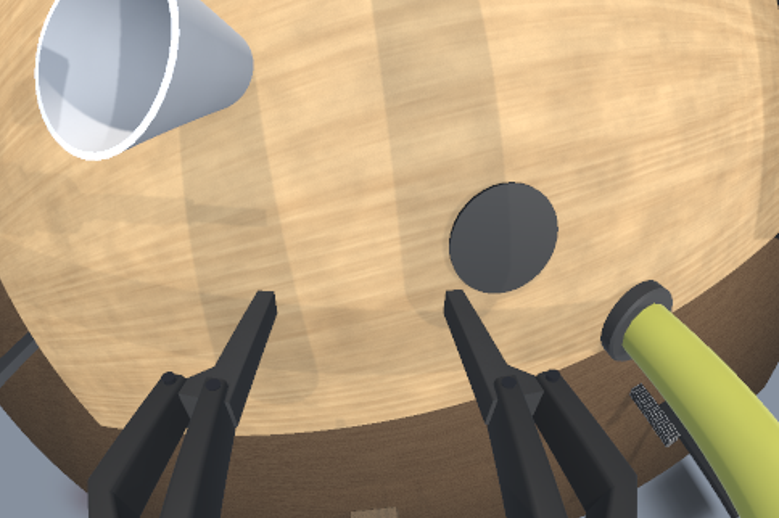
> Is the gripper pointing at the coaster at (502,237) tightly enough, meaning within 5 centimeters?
No
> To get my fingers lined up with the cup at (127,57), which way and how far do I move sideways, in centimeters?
Left by 12.4 centimeters
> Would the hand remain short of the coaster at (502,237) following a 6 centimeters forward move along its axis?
Yes
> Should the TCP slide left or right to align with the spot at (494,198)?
Right
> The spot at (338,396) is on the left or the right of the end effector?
Left
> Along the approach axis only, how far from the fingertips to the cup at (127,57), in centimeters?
3.7 centimeters
